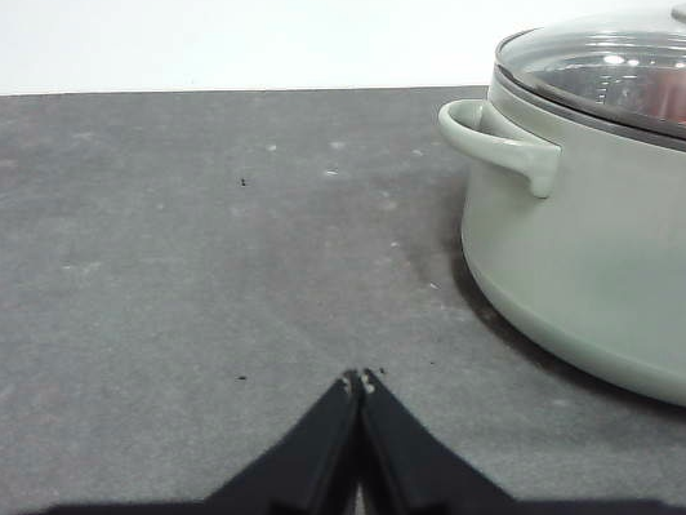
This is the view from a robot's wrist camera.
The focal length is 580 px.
**Question:** What distance is the surface at x=316, y=127 from the camera at in inches?
**Answer:** 24.7 in.

**Question:** Tell me the distance between the camera and the surface at x=133, y=245. [inches]
**Answer:** 16.1 in.

**Question:** I need to know if the surface at x=279, y=171 is closer than 40 in to the camera. Answer yes or no.
**Answer:** Yes.

**Question:** Which is the closer of the two, the surface at x=644, y=396 or the surface at x=323, y=274?
**Answer:** The surface at x=644, y=396.

**Question:** I'm trying to tell which is farther from the camera, the surface at x=226, y=292 or the surface at x=348, y=118.
**Answer:** The surface at x=348, y=118.

